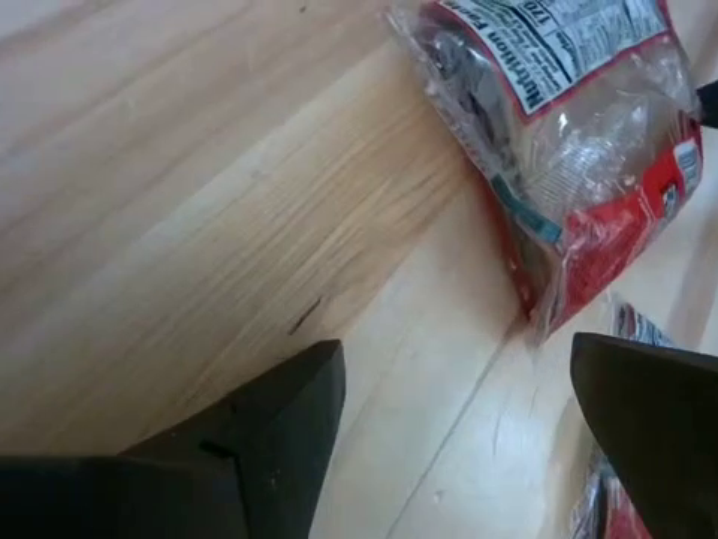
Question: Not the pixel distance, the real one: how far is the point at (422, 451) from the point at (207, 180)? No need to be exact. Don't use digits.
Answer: Eight centimetres

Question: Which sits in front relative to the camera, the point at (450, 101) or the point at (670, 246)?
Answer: The point at (450, 101)

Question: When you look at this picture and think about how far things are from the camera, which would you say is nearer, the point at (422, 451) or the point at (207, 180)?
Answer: The point at (207, 180)

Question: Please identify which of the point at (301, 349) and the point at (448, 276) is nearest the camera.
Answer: The point at (301, 349)

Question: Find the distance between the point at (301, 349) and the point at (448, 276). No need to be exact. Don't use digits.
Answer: Five centimetres

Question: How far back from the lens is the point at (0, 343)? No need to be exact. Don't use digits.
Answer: Seven centimetres

